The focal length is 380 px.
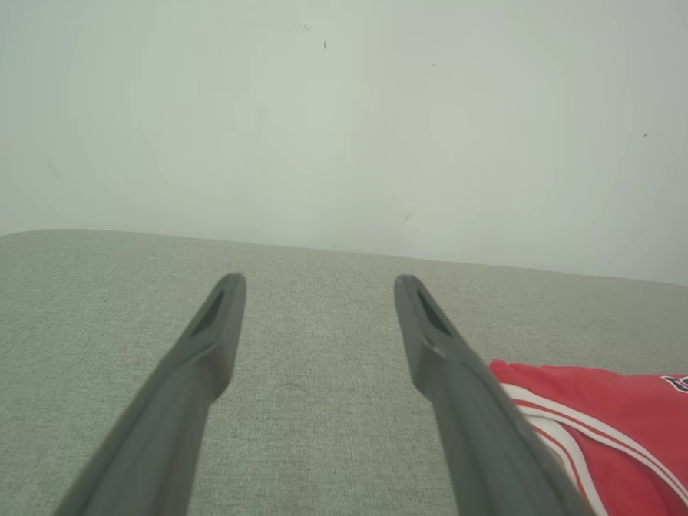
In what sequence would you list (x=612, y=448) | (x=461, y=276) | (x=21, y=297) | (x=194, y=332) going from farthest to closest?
(x=461, y=276) → (x=21, y=297) → (x=612, y=448) → (x=194, y=332)

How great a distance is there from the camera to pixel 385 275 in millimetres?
424

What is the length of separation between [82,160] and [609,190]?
89.4 centimetres

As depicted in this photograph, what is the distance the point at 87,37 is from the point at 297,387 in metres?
0.555

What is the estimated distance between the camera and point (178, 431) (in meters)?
0.061

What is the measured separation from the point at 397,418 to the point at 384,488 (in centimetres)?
4.9

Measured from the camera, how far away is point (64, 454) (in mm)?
179

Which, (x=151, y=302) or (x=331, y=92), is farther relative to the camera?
(x=331, y=92)

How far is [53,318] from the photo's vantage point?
0.880ft

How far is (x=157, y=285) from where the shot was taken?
0.328 m

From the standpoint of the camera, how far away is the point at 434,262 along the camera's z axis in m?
0.493

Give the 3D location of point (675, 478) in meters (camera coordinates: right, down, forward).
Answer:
(0.180, 0.120, 0.203)

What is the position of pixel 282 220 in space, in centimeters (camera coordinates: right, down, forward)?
(-10.3, -6.4, 63.1)

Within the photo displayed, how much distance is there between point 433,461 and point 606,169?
26.76 inches

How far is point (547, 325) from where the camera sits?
0.380 m

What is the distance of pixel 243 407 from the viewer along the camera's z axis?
22.6 centimetres

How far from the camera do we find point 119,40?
0.485 metres

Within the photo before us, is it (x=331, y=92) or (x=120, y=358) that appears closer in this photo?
(x=120, y=358)

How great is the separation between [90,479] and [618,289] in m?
0.592

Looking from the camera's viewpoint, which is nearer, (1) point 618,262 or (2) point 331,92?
(2) point 331,92

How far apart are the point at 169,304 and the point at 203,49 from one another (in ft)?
1.294

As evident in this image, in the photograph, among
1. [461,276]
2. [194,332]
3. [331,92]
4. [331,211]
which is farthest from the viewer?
[331,211]

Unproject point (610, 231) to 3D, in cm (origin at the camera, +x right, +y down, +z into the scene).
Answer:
(50.4, -5.0, 74.5)
